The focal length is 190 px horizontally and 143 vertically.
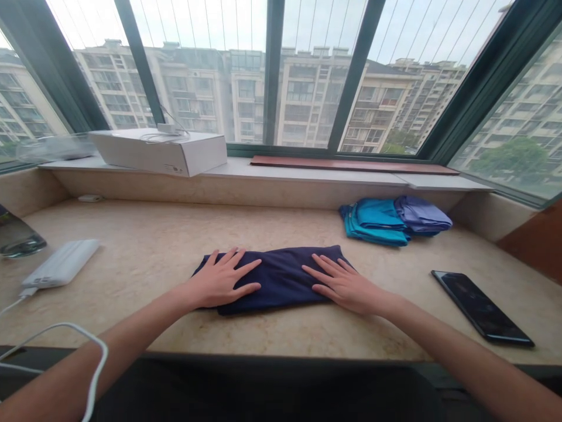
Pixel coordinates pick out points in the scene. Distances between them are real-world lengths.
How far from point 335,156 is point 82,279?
970 millimetres

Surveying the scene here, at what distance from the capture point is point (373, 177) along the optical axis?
0.673 meters

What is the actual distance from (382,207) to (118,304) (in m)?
0.767

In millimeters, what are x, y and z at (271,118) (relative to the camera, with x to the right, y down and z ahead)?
(-40, -489, 724)

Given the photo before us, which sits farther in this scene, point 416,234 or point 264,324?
point 416,234

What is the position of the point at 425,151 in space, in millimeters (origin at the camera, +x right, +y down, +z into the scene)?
(668, -370, 879)

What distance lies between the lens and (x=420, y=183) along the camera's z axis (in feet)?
2.147

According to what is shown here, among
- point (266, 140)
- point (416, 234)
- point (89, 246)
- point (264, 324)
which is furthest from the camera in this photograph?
point (266, 140)

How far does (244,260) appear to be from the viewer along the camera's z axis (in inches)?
16.38

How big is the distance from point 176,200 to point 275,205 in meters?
0.393

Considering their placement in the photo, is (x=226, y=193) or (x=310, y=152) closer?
(x=226, y=193)

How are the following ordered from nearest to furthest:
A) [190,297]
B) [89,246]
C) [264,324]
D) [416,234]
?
[190,297] < [264,324] < [89,246] < [416,234]

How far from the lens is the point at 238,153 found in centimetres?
75.4

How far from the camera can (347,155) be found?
86.1 centimetres

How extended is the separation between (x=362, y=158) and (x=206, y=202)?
74.3 cm

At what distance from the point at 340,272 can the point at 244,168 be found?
541mm

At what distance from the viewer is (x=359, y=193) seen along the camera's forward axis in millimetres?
681

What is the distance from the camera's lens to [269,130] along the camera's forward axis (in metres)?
0.777

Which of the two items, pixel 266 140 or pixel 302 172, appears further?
pixel 266 140

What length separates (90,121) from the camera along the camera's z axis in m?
0.704

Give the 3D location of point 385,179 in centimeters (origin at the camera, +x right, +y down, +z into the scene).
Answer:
(37.1, -15.2, 67.2)

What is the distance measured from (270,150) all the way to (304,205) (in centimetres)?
35.4

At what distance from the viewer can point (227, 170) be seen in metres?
0.656
